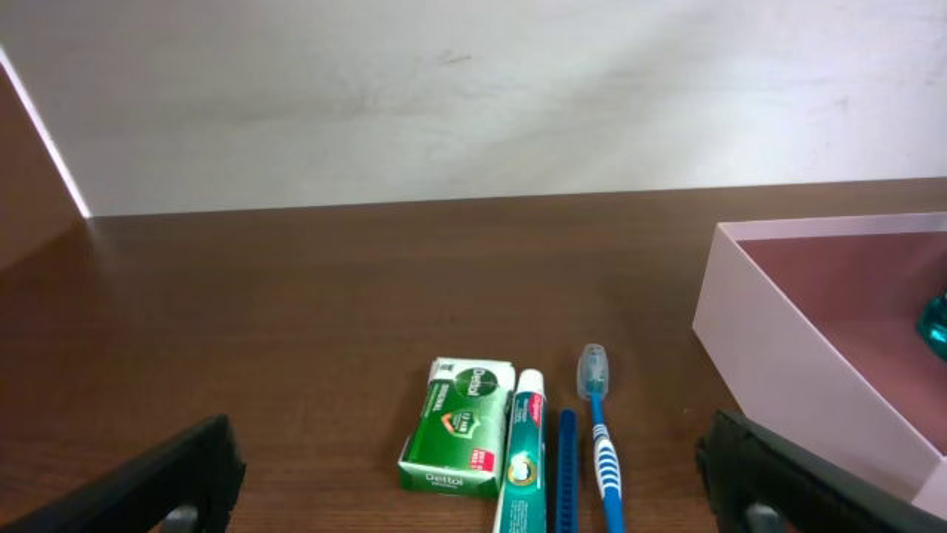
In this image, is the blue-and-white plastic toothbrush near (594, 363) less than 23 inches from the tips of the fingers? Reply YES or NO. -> YES
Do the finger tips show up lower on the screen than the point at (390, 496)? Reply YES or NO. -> NO
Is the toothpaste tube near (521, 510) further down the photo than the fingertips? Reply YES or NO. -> YES
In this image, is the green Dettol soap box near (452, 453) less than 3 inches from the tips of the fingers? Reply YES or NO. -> NO
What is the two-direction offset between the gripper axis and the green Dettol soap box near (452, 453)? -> left 0.5 inches, down 5.4 inches
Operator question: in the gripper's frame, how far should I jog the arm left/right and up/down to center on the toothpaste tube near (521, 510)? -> right 1.0 inches, down 5.9 inches
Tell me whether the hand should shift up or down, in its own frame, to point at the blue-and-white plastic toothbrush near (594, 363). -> down
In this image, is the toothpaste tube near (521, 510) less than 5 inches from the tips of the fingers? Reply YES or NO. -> NO
